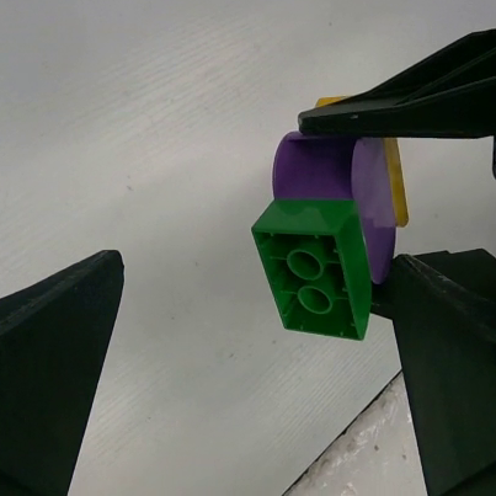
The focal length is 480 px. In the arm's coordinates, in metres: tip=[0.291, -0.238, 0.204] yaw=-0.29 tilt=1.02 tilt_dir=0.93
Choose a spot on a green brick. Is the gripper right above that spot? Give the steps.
Green brick: pixel (308, 240)
Where the gripper would land: (119, 244)
Error right in the image ≈ 0.021 m
Error up in the image ≈ 0.007 m
Image right, in the arm's axes = (cos(yaw), sin(yaw)) = (cos(-0.29), sin(-0.29)) = (0.958, -0.286)
Image up, in the arm's axes = (-sin(yaw), cos(yaw)) = (0.286, 0.958)
Move = error right · image right + error up · image up = 0.021 · (0.958, -0.286) + 0.007 · (0.286, 0.958) = (0.022, 0.001) m
Target = tip + move = (0.291, -0.238) + (0.022, 0.001) = (0.313, -0.237) m
Distance to move = √(0.022² + 0.001²) = 0.022 m
Lined up (within 0.02 m)? 0.022 ≥ 0.02, so no
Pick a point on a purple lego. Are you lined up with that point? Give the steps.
Purple lego: pixel (316, 166)
Where the gripper would land: (119, 244)
Error right in the image ≈ 0.029 m
Error up in the image ≈ 0.033 m
Image right, in the arm's axes = (cos(yaw), sin(yaw)) = (cos(-0.29), sin(-0.29)) = (0.958, -0.286)
Image up, in the arm's axes = (-sin(yaw), cos(yaw)) = (0.286, 0.958)
Move = error right · image right + error up · image up = 0.029 · (0.958, -0.286) + 0.033 · (0.286, 0.958) = (0.037, 0.023) m
Target = tip + move = (0.291, -0.238) + (0.037, 0.023) = (0.328, -0.215) m
Distance to move = √(0.037² + 0.023²) = 0.044 m
Lined up (within 0.02 m)? 0.044 ≥ 0.02, so no
